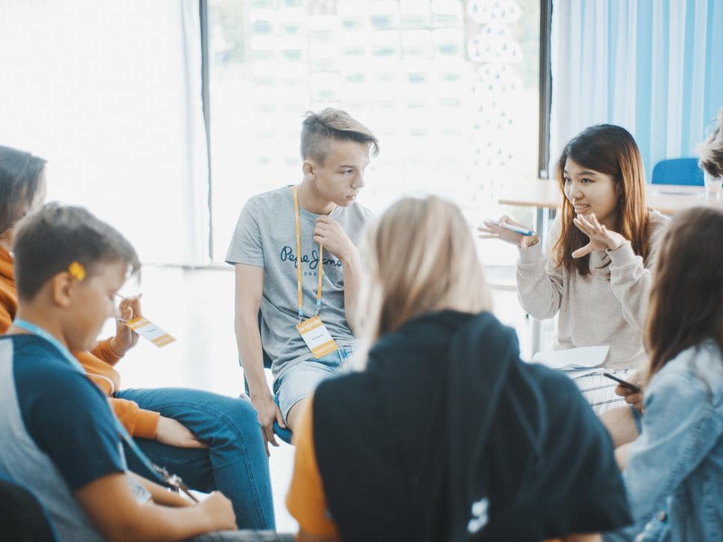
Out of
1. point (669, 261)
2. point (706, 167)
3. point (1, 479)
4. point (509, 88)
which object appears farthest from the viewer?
point (509, 88)

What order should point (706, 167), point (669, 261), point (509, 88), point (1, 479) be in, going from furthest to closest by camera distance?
1. point (509, 88)
2. point (706, 167)
3. point (669, 261)
4. point (1, 479)

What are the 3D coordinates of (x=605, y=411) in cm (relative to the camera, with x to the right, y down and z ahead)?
(66, 38, 198)

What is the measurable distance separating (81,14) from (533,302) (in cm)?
506

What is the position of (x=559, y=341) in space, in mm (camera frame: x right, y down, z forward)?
(644, 229, 2381)

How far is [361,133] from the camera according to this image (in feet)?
7.43

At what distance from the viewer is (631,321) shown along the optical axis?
218cm

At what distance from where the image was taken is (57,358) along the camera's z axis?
49.4 inches

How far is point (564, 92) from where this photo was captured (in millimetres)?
5086

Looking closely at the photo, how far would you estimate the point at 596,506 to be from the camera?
100 cm

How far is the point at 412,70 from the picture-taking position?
565 cm

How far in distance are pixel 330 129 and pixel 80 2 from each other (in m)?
4.64

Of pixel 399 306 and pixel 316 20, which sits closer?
pixel 399 306

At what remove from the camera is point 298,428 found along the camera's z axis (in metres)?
1.08

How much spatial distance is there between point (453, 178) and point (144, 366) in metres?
2.86

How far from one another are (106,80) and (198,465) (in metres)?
4.86

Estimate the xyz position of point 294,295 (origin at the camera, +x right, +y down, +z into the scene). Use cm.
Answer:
(-21, 8, 230)

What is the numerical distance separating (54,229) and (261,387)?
102cm

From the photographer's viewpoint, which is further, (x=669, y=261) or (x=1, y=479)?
(x=669, y=261)

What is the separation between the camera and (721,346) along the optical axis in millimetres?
1286

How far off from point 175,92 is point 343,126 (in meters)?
4.06

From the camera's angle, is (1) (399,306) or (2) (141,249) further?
(2) (141,249)

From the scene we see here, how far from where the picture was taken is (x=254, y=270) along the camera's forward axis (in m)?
2.27
